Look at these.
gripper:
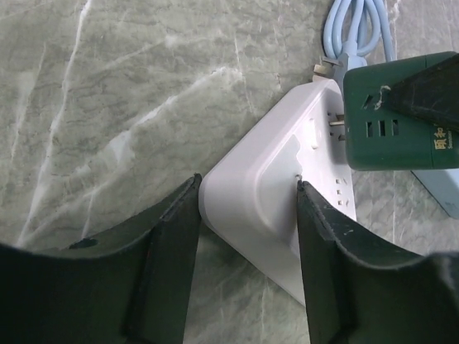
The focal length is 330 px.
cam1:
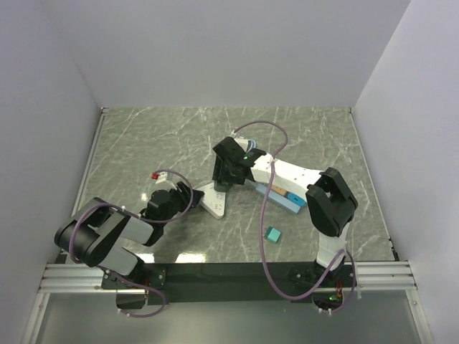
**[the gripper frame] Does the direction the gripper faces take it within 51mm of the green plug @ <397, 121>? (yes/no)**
no

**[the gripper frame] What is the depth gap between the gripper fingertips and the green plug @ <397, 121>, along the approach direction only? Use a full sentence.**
Depth-wise, along the approach, the green plug @ <397, 121> lies in front of the fingers by 31mm.

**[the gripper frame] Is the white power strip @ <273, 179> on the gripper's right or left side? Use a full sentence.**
With the gripper as reference, the white power strip @ <273, 179> sits to the right.

